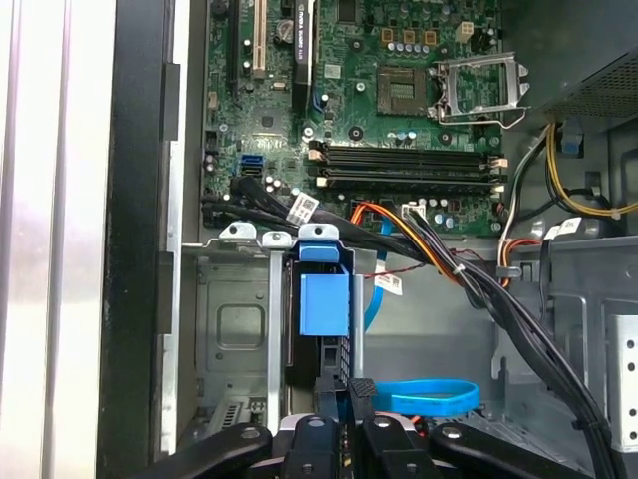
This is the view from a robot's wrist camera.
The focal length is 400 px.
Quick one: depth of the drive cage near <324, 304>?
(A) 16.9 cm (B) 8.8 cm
(A)
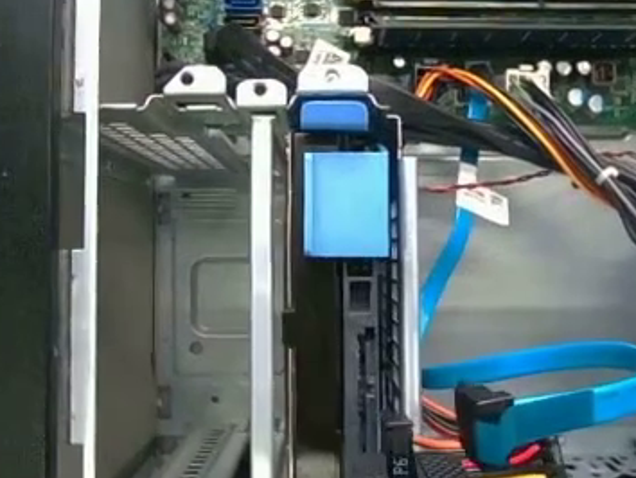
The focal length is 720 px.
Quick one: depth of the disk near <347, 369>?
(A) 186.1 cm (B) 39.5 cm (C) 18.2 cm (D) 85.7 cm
(C)
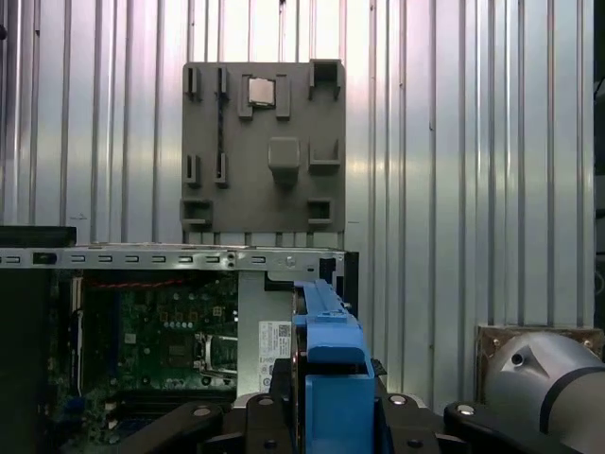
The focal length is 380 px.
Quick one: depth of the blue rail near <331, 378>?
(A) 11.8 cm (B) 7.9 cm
(A)
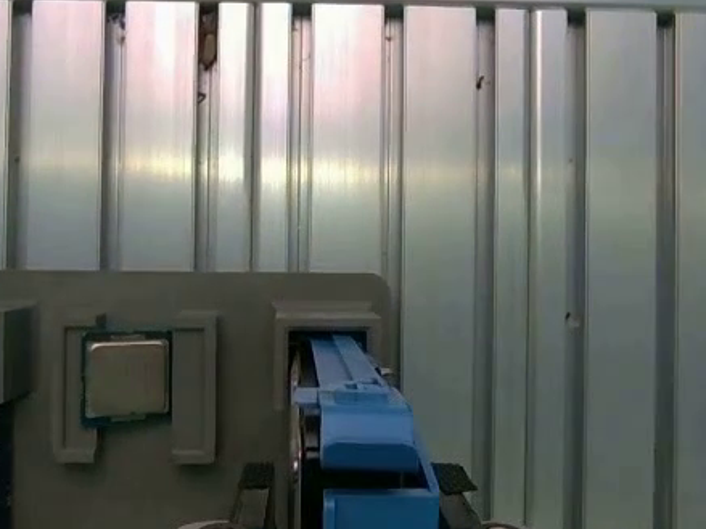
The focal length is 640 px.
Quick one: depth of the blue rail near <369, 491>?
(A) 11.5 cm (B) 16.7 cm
(A)
